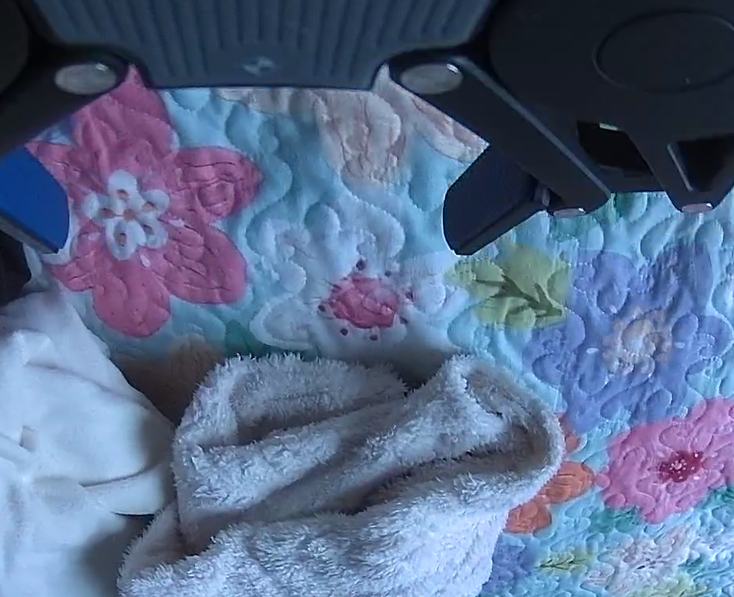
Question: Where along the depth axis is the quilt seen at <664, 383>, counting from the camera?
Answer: 15.5 in

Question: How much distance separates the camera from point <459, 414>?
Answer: 13.7 in

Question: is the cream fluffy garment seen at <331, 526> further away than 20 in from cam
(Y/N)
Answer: N

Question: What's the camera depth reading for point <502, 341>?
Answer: 15.1 in

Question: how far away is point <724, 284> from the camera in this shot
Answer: 13.4 in

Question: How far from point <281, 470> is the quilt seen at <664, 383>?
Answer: 11.1 in

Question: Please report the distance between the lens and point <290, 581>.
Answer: 13.6 in

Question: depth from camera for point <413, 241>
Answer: 13.4 in

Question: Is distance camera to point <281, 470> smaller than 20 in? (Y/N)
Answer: Y

